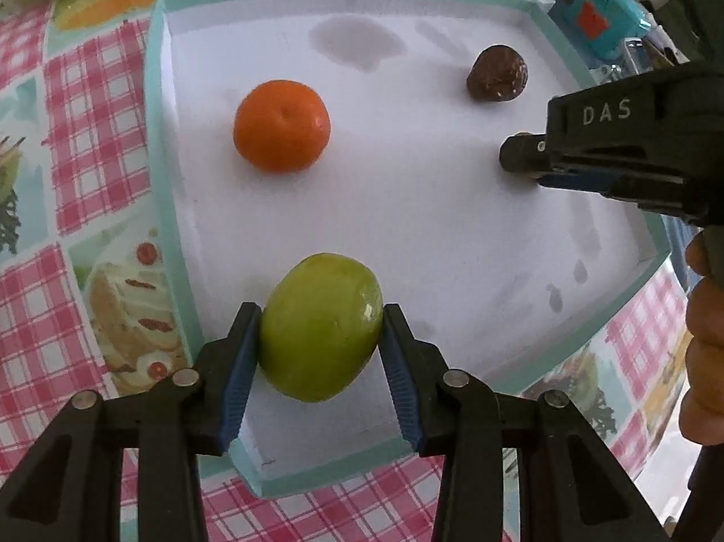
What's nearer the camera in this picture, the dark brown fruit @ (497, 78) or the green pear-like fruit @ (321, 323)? green pear-like fruit
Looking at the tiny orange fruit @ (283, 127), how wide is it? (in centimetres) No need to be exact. 4
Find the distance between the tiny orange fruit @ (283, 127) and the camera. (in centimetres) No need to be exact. 13
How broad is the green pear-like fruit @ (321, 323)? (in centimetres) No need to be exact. 4
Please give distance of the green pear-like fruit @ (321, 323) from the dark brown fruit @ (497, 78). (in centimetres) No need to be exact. 17
